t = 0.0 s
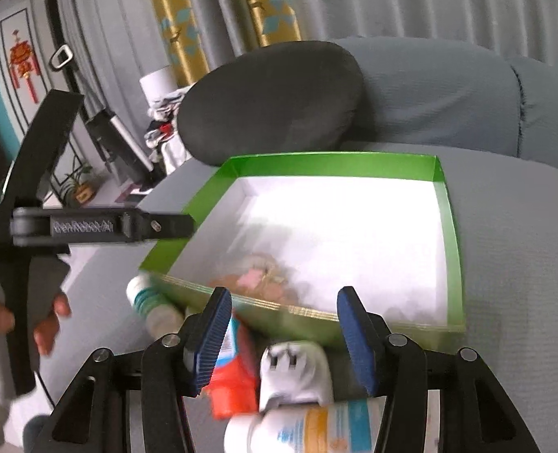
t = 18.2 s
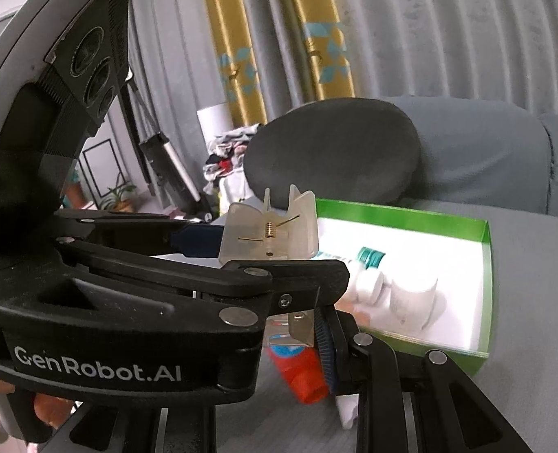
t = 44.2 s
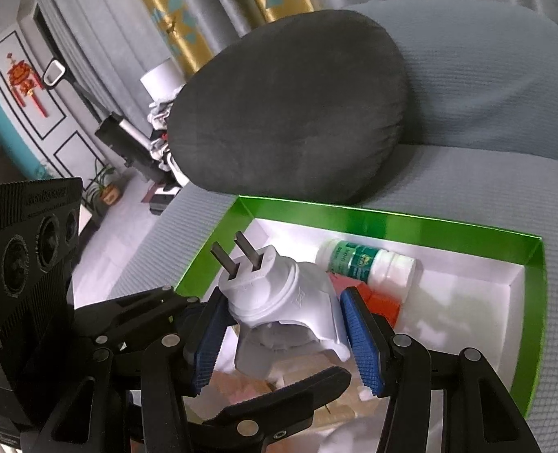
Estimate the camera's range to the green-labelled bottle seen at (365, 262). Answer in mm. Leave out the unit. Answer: 169
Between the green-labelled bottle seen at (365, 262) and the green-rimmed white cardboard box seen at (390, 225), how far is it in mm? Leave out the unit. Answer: 31
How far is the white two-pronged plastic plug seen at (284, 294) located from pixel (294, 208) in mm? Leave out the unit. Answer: 115
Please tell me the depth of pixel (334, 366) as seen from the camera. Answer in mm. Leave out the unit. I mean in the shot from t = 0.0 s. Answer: 168
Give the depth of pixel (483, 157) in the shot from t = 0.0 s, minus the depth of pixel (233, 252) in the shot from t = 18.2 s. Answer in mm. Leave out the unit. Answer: 173
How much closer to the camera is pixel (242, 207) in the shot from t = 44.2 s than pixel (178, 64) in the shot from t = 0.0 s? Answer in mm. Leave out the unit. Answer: 640
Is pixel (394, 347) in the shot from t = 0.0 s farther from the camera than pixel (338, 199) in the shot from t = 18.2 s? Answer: no
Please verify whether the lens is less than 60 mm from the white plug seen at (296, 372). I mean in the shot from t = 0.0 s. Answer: no
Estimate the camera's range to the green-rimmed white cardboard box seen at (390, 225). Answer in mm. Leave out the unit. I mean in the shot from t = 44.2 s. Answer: 161
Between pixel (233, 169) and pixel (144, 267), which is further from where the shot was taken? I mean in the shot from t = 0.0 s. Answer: pixel (233, 169)
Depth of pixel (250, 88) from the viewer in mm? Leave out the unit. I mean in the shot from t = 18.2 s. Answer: 1024
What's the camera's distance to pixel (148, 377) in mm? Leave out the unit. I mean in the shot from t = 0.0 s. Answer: 54
